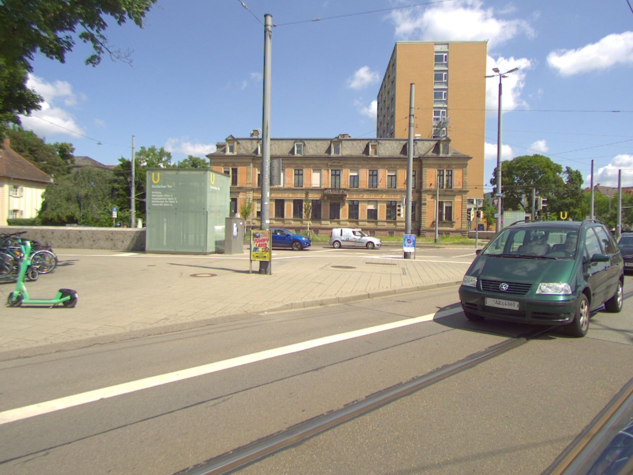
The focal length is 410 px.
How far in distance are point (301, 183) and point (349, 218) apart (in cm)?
1067

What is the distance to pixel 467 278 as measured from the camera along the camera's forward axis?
7007 mm

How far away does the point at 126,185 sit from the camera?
54609 mm

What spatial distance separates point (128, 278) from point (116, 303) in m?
3.73

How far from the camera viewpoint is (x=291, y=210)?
57.4m

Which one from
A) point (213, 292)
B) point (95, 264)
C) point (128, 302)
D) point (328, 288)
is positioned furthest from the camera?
point (95, 264)

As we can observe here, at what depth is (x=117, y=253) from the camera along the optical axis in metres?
20.9

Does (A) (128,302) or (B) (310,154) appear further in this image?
(B) (310,154)

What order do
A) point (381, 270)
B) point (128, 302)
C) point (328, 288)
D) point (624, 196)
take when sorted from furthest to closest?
1. point (624, 196)
2. point (381, 270)
3. point (328, 288)
4. point (128, 302)

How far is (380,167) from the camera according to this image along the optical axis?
5672 cm

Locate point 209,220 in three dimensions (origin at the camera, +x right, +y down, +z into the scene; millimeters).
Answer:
(-5298, -821, 20164)

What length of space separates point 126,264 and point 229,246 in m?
5.99

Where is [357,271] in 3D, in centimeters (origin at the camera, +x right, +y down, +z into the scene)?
(133, 106, 1353)

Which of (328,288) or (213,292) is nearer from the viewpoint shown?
(213,292)

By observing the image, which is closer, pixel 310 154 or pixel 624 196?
pixel 310 154

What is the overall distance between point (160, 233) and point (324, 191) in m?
37.2

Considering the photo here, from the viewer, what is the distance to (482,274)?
672 cm

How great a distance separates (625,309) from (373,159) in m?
49.2

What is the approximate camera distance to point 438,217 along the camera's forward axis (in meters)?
56.3

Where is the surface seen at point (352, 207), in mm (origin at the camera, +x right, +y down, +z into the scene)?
(4950, -4037, 57398)

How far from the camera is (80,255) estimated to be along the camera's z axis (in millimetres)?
19618

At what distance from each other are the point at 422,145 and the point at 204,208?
44.7 meters

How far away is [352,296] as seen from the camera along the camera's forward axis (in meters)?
9.10
